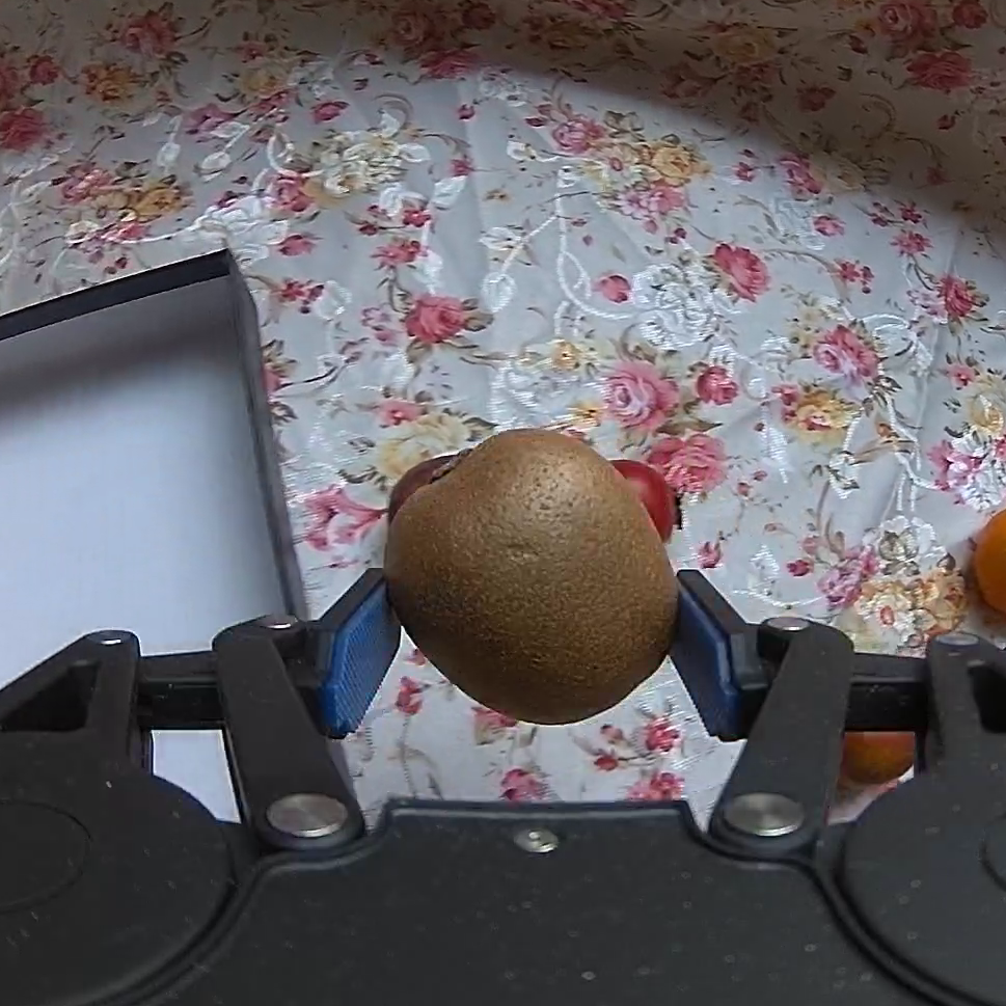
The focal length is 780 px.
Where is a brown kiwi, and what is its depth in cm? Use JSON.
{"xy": [528, 570], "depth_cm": 12.2}
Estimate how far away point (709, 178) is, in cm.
32.8
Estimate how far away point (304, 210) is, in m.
0.309
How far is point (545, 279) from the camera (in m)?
0.300
